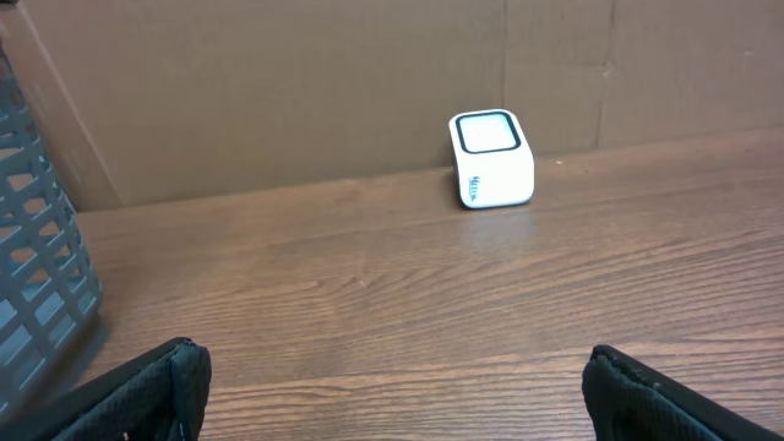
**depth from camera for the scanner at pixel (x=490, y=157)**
47.1 cm

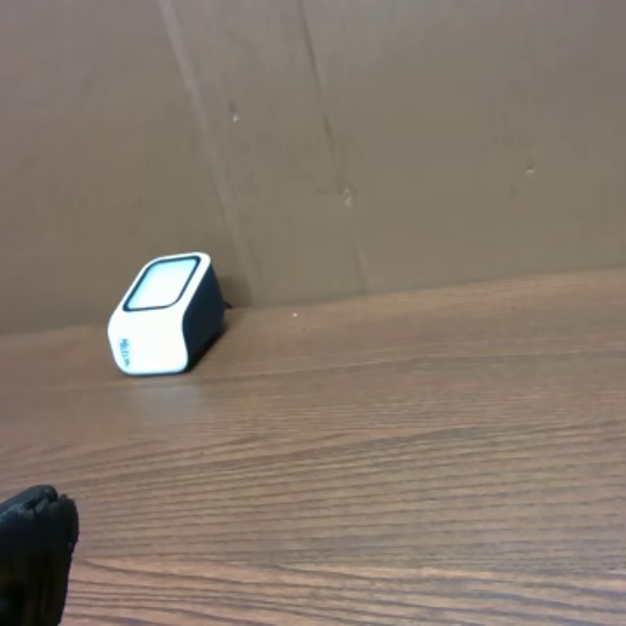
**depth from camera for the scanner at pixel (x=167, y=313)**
56.3 cm

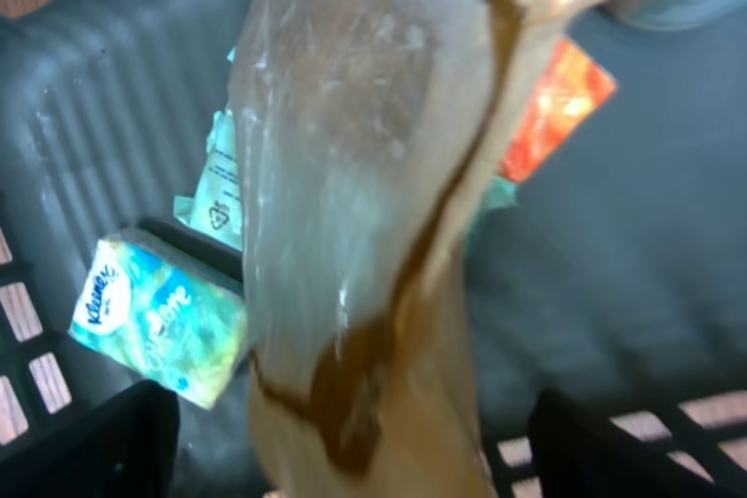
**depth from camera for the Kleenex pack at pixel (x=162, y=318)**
18.8 cm

